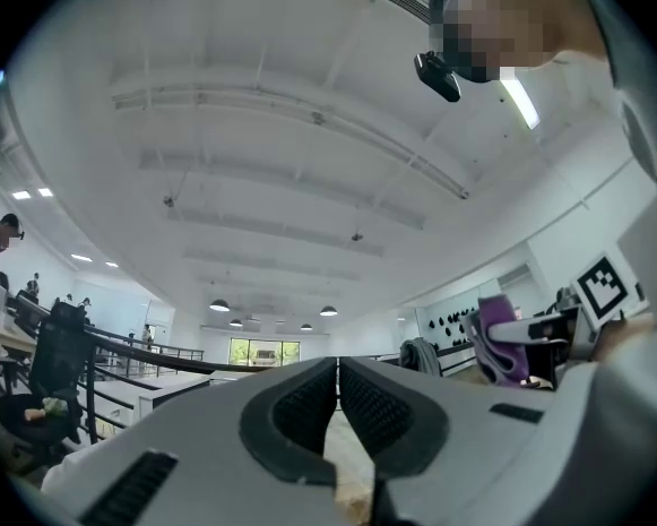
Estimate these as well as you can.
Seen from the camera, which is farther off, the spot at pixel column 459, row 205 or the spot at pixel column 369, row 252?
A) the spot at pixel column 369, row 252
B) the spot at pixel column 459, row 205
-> A
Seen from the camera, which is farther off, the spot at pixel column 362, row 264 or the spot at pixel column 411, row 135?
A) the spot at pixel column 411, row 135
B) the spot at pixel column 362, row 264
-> B
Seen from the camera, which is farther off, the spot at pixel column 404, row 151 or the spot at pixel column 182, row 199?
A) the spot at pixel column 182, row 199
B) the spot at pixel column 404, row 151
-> A
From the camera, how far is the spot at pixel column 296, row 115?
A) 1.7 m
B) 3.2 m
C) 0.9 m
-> A
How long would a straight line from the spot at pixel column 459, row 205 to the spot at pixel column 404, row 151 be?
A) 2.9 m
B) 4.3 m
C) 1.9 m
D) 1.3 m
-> C
